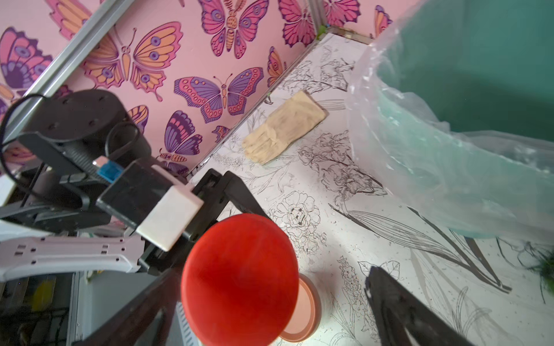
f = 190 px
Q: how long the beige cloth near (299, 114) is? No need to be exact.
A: 24 centimetres
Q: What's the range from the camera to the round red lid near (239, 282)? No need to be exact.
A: 10 centimetres
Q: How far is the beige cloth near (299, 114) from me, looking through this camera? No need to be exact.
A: 56 centimetres
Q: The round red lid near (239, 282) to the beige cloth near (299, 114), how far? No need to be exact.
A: 51 centimetres
